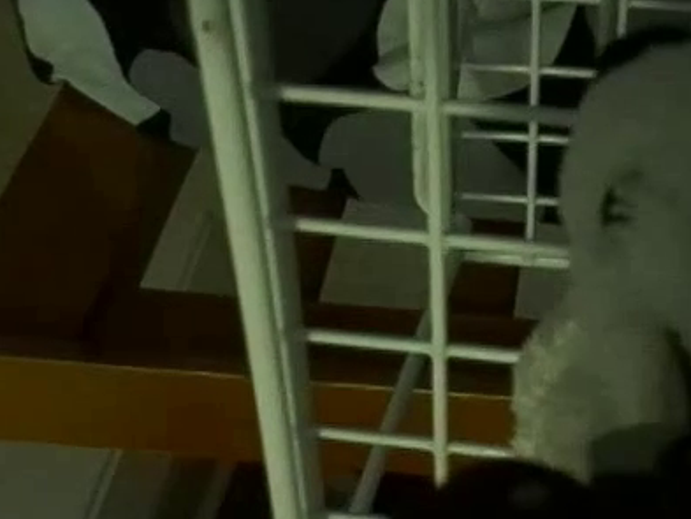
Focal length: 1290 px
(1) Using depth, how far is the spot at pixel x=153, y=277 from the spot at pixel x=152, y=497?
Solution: Approximately 1.122 m.
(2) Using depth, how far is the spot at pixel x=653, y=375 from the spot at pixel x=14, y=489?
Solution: Approximately 1.491 m.
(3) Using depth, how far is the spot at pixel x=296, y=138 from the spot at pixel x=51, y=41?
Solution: Approximately 0.189 m.
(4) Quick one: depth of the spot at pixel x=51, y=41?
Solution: Somewhere near 0.760 m.
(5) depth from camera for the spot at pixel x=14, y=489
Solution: Its depth is about 1.563 m.
